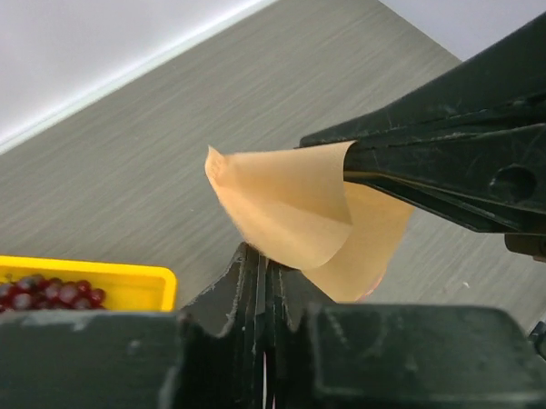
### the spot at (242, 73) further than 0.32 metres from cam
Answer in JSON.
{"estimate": true}

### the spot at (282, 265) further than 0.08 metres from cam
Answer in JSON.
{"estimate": true}

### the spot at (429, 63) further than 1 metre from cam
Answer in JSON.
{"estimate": false}

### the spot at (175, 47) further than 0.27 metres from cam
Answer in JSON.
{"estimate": true}

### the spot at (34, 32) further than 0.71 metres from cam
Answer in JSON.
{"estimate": false}

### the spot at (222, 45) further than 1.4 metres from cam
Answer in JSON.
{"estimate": false}

